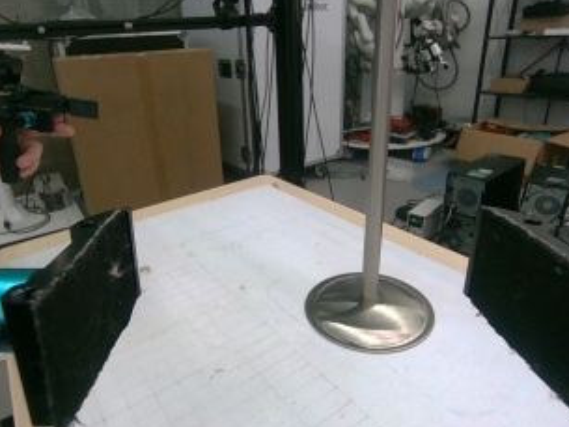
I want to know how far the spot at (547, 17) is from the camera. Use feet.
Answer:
Approx. 9.1 ft
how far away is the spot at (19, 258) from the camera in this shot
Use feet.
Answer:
Approx. 2.1 ft
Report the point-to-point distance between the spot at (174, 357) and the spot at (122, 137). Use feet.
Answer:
Approx. 5.7 ft
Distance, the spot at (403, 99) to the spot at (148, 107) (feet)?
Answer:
Approx. 7.6 ft
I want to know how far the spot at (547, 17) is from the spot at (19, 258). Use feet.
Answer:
Approx. 11.0 ft
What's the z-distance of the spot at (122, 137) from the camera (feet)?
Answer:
Approx. 6.4 ft
